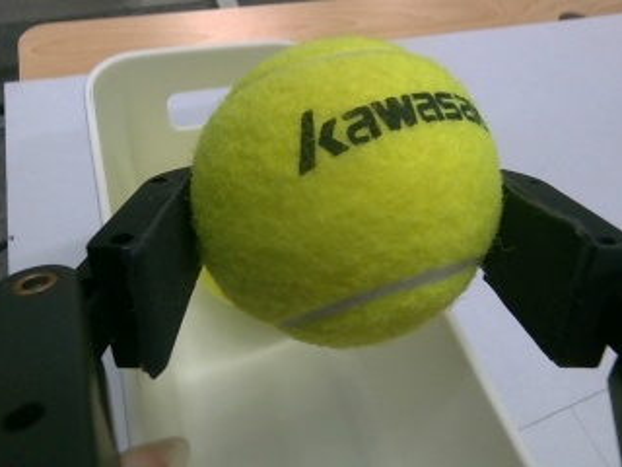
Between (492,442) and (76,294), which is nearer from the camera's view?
(76,294)

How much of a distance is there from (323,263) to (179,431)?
0.492 feet

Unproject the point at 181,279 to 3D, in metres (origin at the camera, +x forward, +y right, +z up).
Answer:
(0.094, -0.029, -0.010)

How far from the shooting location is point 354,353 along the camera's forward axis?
20.7cm

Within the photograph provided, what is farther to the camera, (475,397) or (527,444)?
(527,444)

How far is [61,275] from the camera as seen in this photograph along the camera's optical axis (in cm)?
7.4

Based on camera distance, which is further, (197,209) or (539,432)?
(539,432)

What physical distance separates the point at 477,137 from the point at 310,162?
0.112 feet

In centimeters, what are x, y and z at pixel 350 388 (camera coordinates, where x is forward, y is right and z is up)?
(20.3, 1.9, -7.5)

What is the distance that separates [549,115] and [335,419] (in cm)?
29.3

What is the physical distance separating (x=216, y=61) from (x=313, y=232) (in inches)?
5.64

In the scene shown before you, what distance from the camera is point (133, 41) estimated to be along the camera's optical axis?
1.171ft

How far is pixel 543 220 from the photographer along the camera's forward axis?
0.280 ft

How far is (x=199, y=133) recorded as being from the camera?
0.21 m

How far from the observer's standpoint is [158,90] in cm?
19.0

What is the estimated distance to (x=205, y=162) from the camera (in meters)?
0.09

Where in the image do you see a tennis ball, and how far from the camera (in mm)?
(343,191), 74 mm

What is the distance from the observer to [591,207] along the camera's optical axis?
28.9 cm
